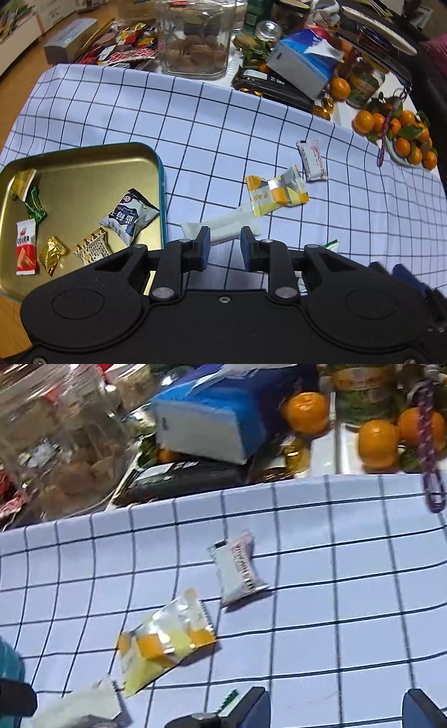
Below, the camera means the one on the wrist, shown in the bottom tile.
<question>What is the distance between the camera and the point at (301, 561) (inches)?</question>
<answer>12.7 in.</answer>
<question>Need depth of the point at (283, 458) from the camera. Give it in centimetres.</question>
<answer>42.2 cm.</answer>
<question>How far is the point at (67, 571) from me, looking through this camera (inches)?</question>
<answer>15.7 in.</answer>
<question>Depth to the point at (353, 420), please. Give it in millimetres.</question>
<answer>419 mm.</answer>
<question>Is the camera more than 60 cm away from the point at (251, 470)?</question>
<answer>No.</answer>
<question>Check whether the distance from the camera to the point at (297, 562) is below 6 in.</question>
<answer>No.</answer>
